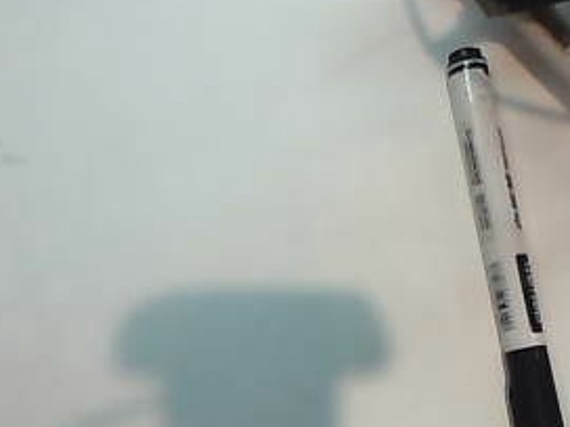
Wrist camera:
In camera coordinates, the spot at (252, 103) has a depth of 366 mm.
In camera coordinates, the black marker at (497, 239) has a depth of 336 mm.
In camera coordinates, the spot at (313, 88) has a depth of 365 mm.
